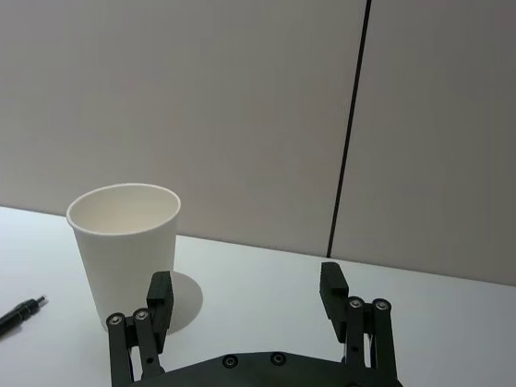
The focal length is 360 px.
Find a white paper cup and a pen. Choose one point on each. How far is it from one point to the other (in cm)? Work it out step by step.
White paper cup: pixel (124, 223), depth ≈ 34.7 cm
Pen: pixel (30, 308), depth ≈ 33.8 cm
Gap in the image plane ≈ 11.7 cm
Depth gap = 34.7 - 33.8 = 0.9 cm
Straight-line distance = sqrt(gap in the image plane^2 + depth gap^2) = sqrt(11.7^2 + 0.9^2) = 11.7 cm
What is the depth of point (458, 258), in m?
0.41
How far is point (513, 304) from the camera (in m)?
0.37
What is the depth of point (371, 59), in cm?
34.0
